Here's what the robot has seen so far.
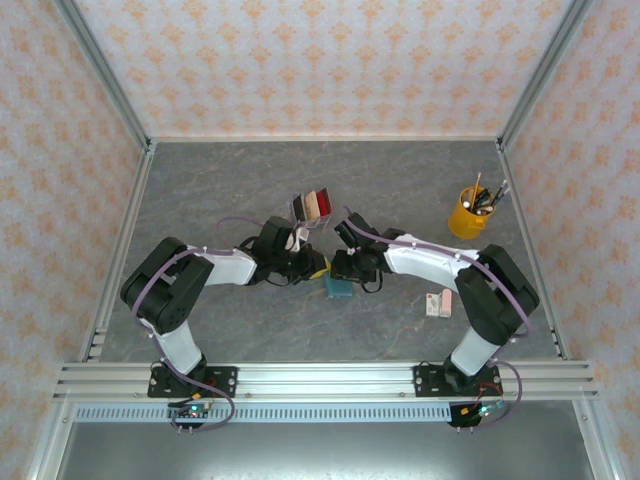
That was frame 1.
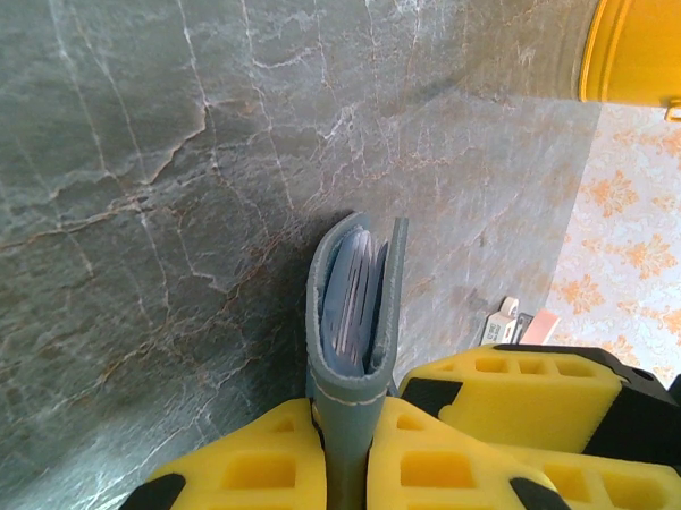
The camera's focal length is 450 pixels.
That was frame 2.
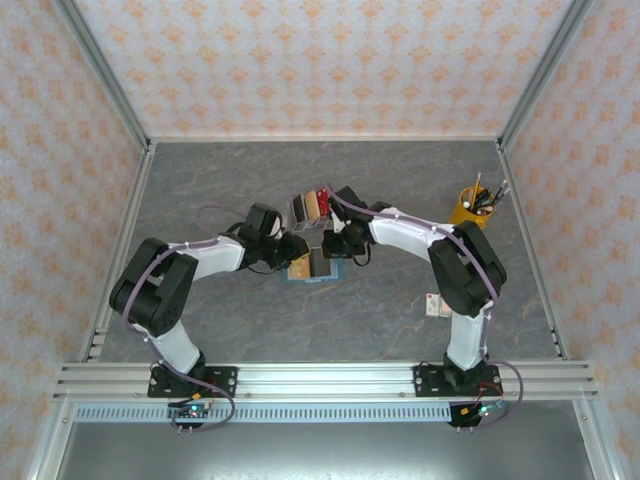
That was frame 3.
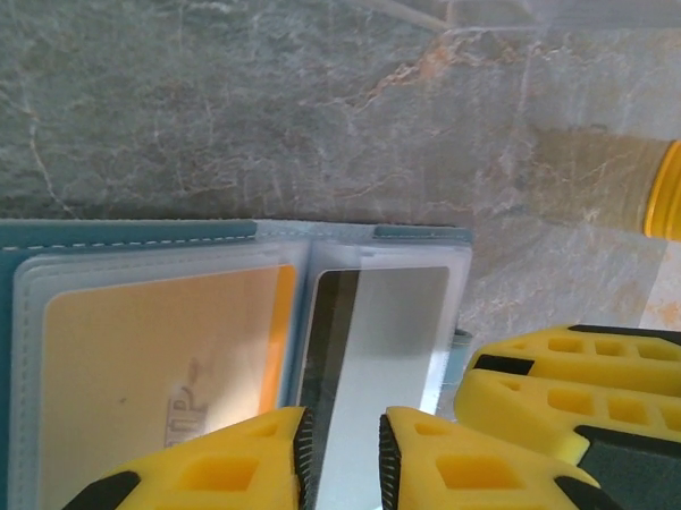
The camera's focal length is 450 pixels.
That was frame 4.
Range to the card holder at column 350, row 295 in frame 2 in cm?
Approximately 9.9 centimeters.
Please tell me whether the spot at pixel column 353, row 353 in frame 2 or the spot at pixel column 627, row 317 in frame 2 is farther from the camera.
The spot at pixel column 627, row 317 in frame 2.
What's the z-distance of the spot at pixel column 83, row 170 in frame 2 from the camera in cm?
Approximately 7.1 centimeters.
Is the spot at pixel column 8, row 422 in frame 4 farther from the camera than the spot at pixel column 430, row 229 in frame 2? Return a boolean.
False
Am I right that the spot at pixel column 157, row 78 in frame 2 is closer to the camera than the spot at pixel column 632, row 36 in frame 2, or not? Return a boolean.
True
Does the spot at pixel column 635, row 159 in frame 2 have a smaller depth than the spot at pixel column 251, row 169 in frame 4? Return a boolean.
False
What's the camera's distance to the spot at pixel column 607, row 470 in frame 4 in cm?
Approximately 9.5 centimeters.
